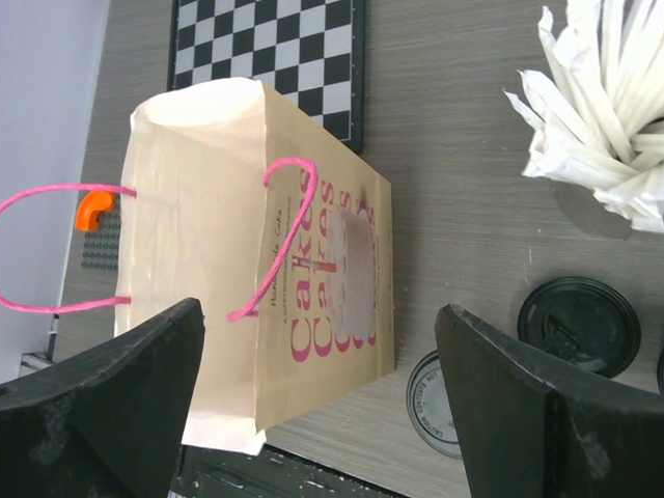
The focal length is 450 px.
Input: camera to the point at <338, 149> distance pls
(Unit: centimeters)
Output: About 37.9 centimeters.
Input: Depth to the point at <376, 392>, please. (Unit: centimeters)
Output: About 49.3 centimeters.
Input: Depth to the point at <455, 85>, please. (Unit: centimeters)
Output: About 49.0 centimeters.
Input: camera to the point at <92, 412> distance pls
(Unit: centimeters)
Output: About 7.8 centimeters.
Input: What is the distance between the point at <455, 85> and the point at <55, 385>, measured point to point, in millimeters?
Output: About 496 millimeters.
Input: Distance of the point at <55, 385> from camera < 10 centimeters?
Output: Yes.
